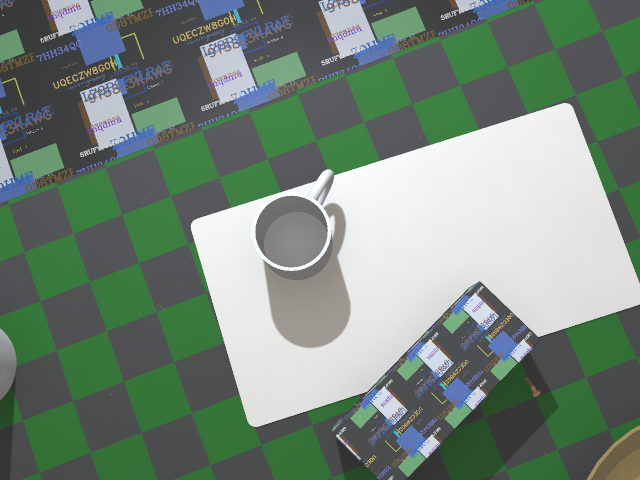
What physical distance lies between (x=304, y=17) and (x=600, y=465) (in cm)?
104.9

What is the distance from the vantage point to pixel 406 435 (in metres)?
0.69

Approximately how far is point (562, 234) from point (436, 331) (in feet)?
0.58

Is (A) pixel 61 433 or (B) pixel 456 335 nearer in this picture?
(B) pixel 456 335

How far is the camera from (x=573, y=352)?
770 millimetres

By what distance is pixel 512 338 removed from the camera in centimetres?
70.4

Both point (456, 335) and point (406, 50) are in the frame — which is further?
point (406, 50)

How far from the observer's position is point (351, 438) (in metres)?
0.70

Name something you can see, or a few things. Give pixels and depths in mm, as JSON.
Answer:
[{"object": "mug", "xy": [295, 231], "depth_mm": 790}]

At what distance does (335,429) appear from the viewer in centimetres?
69.8

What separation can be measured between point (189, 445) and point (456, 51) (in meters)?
0.47

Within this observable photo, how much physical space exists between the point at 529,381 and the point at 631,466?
11.9cm

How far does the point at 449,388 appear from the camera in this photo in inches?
27.53

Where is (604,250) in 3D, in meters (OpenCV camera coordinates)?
(0.274, 0.010, 0.782)

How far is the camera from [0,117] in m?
1.51

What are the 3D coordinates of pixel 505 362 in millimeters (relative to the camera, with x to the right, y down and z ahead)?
(160, 106, 701)

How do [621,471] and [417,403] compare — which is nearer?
[417,403]

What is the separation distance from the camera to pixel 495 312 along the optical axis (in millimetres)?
708
